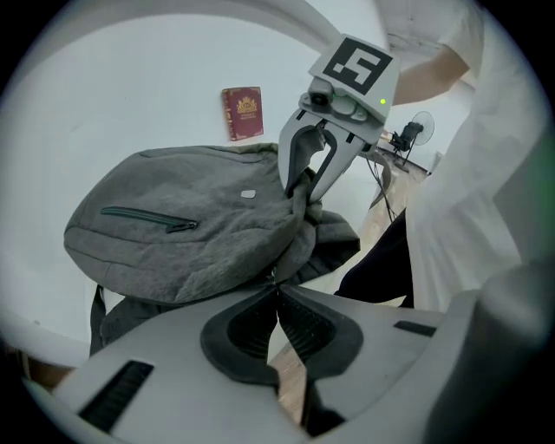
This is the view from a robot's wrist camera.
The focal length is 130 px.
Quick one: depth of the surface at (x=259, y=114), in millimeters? 503 millimeters.
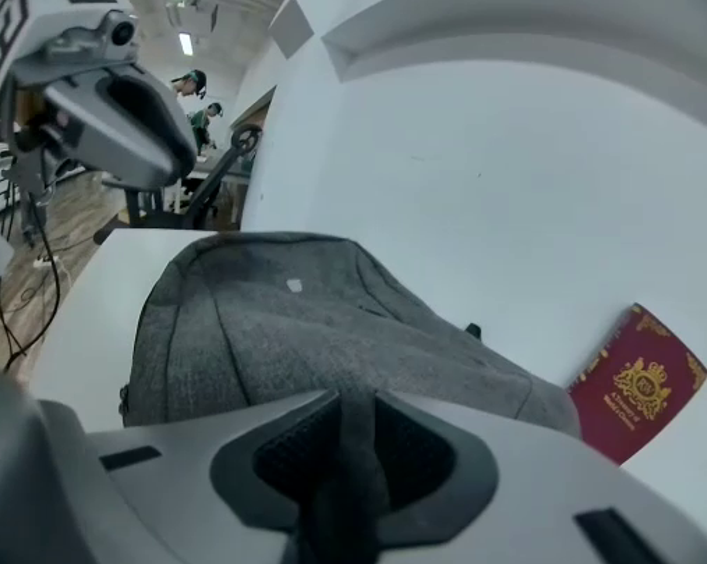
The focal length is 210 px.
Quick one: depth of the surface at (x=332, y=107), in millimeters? 775 millimeters.
